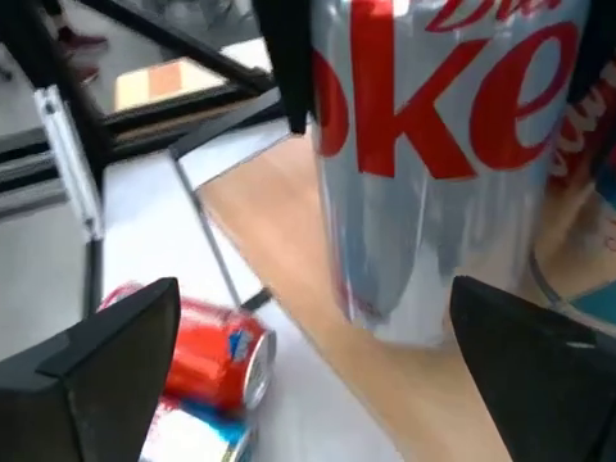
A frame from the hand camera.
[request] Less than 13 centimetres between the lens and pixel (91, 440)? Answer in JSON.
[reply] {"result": true}
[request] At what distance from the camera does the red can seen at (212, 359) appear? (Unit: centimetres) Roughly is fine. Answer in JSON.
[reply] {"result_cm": 26}
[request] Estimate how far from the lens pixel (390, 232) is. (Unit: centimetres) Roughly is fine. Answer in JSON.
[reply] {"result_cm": 11}
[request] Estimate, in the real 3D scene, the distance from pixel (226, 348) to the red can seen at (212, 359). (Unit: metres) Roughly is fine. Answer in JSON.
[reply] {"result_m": 0.01}
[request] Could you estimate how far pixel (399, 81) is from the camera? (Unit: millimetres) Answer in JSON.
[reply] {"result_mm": 86}
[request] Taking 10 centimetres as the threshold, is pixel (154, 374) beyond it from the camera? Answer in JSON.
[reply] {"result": false}
